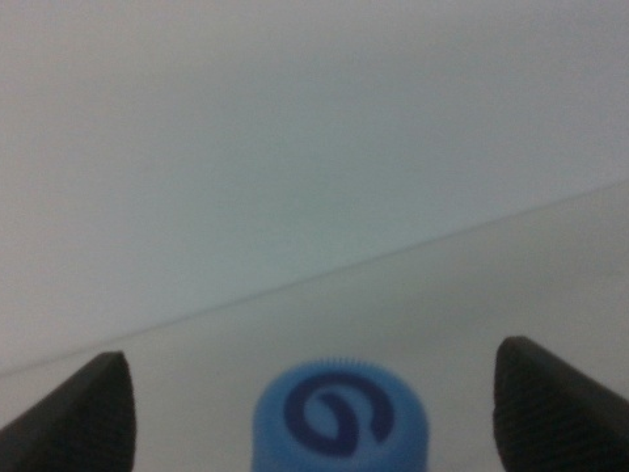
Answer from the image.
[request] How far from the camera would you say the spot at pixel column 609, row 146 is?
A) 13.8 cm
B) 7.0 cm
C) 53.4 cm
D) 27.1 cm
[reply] C
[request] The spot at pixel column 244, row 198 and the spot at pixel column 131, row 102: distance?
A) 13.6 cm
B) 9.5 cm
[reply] B
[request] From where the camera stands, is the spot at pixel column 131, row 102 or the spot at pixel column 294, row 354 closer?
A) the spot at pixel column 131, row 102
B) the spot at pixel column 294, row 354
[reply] A
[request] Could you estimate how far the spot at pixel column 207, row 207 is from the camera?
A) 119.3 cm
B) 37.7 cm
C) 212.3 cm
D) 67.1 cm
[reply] B
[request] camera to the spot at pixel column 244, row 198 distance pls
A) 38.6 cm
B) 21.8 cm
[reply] A
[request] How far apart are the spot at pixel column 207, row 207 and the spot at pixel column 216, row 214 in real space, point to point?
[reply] 0.8 cm
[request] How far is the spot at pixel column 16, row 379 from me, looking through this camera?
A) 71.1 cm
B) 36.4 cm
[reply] B
